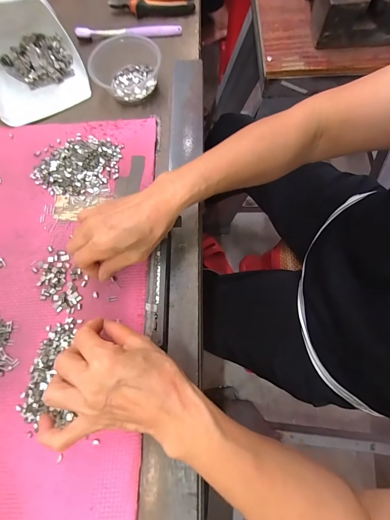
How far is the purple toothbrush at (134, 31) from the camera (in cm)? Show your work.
Edges: (75, 33), (182, 31)
Actual size across the line of sight ≈ 18.9 cm
Size in pixels = √((182 - 75)² + (33 - 31)²) = 107 px
Focal length ≈ 280 px
Depth = focal length · actual size / size in pixels = 280 · 18.9 / 107 = 49.5 cm
